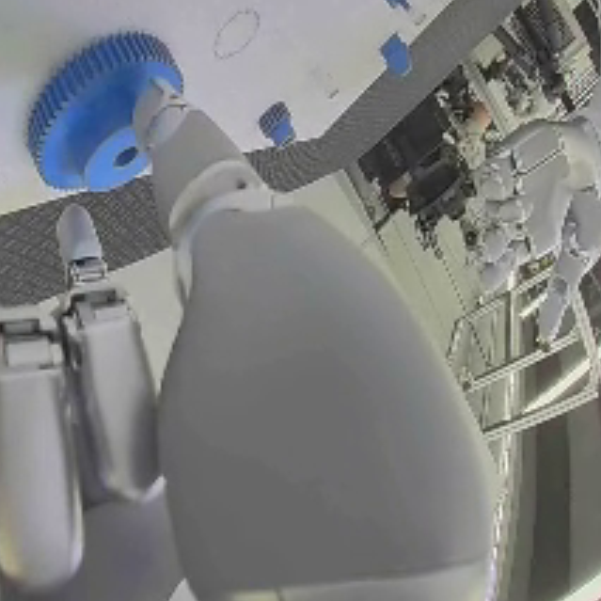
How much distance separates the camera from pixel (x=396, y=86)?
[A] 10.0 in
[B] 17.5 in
B

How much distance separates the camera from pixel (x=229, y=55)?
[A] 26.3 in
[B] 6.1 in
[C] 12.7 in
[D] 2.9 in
B

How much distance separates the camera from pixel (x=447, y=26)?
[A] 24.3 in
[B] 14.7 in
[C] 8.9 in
B

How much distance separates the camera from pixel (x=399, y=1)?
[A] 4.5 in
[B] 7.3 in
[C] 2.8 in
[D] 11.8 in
B

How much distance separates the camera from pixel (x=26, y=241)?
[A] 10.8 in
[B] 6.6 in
B

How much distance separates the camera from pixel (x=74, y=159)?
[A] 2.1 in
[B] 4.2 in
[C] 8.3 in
B

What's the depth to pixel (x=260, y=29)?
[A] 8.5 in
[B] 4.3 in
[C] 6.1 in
C

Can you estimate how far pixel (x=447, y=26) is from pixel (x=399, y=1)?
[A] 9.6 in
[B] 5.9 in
A

